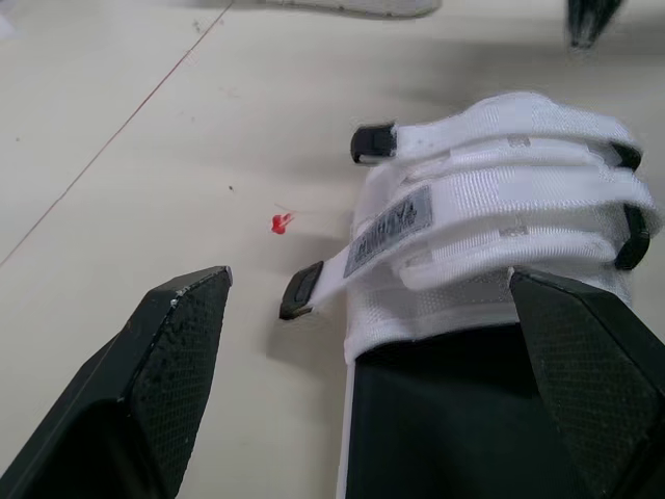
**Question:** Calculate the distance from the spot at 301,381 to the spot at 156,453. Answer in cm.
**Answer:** 8.8 centimetres or so.

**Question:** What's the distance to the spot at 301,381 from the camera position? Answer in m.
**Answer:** Roughly 0.147 metres.

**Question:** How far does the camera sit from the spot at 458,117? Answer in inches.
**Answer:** I'd say 6.0 inches.

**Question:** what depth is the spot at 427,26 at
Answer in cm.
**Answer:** 32.3 centimetres, roughly.

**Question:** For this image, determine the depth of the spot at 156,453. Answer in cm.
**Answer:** 6.2 centimetres.

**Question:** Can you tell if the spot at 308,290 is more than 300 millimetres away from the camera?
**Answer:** No.

